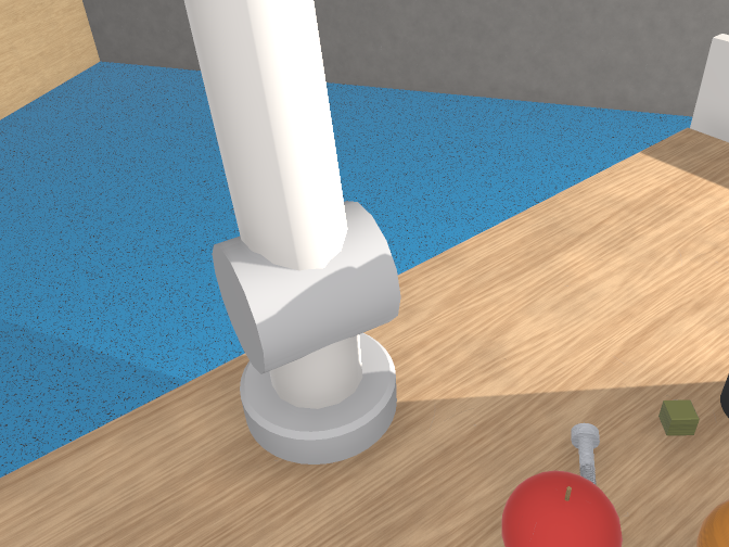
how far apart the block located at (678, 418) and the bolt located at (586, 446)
Just about 0.071 m.

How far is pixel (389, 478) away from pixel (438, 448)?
0.043 m or so.

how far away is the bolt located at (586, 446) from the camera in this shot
0.479 m, roughly.

